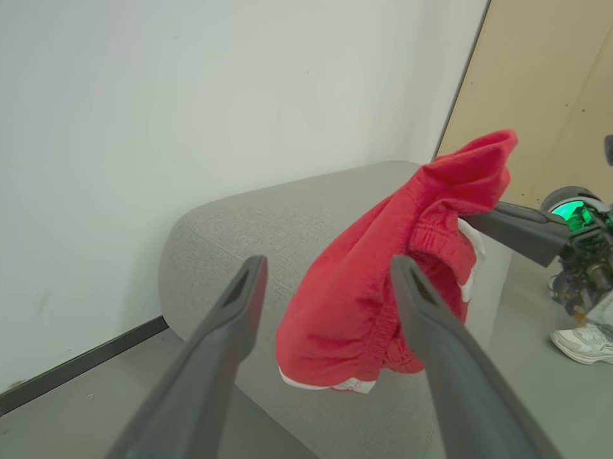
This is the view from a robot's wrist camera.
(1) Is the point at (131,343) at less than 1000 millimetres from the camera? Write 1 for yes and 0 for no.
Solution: 1
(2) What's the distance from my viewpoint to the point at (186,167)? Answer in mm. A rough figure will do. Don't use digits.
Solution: six hundred three millimetres
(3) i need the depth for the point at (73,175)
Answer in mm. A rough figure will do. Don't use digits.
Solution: four hundred seventy-three millimetres
